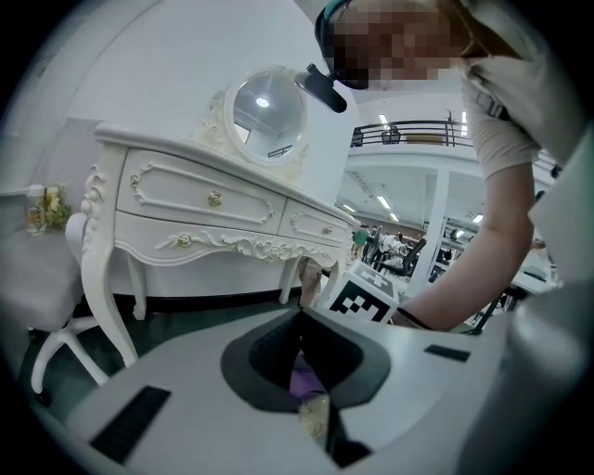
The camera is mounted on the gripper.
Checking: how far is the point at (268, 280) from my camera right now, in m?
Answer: Measured from the camera, the point at (268, 280) is 1.002 m away.
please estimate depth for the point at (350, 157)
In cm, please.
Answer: The point at (350, 157) appears at a camera distance of 306.8 cm.
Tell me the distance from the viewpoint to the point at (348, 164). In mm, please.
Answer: The camera sees the point at (348, 164) at a depth of 3097 mm.
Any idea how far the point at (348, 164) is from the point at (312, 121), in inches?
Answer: The 3D distance between the point at (348, 164) and the point at (312, 121) comes to 109.1 in.
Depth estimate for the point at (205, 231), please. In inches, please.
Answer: The depth of the point at (205, 231) is 10.8 in.
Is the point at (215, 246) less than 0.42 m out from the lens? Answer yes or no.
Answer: Yes.
